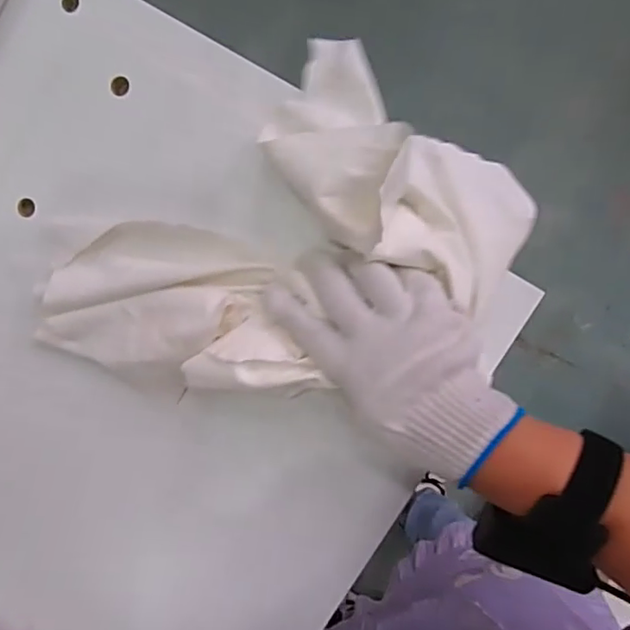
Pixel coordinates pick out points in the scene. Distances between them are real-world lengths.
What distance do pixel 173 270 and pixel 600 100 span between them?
1181 mm

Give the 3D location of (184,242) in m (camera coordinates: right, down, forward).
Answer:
(-0.094, -0.052, 0.399)

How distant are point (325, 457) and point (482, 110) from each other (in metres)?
1.204

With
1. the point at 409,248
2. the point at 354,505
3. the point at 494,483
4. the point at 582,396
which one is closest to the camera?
the point at 494,483

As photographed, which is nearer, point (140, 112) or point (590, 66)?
point (140, 112)

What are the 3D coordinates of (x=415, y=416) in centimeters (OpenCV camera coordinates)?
(5.9, 5.9, 32.4)

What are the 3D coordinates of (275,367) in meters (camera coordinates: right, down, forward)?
(-0.025, 0.033, 0.354)

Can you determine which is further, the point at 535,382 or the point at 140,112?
the point at 535,382

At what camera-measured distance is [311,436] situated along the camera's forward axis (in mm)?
397

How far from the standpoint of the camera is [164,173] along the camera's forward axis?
406 mm

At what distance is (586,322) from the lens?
1.197 metres

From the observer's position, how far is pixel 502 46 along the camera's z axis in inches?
52.79

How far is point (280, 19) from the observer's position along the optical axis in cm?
148.1

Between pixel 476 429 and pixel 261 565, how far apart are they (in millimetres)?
196

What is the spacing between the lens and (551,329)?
1.213m

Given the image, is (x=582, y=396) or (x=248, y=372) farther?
(x=582, y=396)

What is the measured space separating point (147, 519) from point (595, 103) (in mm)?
1257

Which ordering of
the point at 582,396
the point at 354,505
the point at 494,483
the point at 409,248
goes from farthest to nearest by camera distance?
the point at 582,396 > the point at 354,505 > the point at 409,248 > the point at 494,483

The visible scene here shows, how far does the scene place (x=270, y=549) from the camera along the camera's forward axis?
1.313 feet

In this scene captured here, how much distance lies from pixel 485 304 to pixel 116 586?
34.8cm

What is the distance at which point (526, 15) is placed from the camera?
1.305 meters

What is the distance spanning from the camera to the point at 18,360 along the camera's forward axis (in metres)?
0.444

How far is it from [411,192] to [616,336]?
1.026 meters
